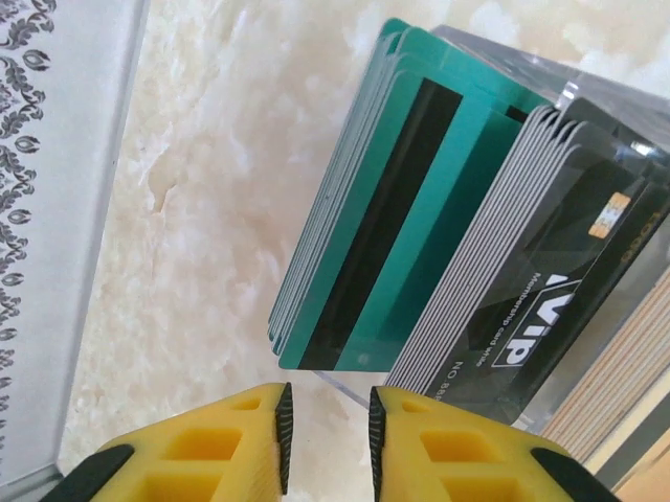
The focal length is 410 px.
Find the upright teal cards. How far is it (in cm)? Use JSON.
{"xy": [387, 209], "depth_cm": 10.3}
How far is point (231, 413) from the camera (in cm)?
7.5
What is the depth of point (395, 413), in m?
0.076
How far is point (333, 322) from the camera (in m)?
0.118
